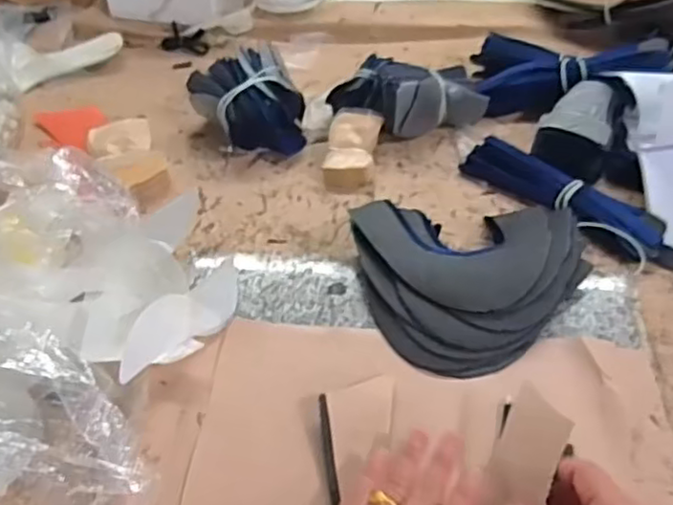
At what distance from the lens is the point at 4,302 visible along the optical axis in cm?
49.8

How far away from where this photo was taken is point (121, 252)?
54.1 cm

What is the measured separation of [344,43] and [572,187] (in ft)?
1.226

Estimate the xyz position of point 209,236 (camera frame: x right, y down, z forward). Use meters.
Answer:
(-0.125, -0.016, 0.646)

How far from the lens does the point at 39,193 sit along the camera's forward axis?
55.4 cm

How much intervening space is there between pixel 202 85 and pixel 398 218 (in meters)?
0.280

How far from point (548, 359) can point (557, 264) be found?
8.4 cm

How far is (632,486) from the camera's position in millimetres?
447

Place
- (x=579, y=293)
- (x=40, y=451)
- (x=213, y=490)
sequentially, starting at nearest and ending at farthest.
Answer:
1. (x=40, y=451)
2. (x=213, y=490)
3. (x=579, y=293)

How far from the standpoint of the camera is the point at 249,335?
537mm

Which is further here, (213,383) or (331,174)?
(331,174)

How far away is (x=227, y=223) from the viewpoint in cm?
65.8

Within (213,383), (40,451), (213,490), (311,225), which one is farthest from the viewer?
(311,225)

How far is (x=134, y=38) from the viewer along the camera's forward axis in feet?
2.884

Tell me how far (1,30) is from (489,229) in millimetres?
686

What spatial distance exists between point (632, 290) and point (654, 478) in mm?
172

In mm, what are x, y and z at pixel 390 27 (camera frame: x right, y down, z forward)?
(70, -292, 855)

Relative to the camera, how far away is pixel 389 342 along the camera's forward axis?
0.530 metres

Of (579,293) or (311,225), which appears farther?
(311,225)

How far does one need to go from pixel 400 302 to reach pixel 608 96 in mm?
340

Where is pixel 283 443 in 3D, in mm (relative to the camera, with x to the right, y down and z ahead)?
(-38, 137, 472)

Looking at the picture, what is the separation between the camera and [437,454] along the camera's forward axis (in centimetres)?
43.7
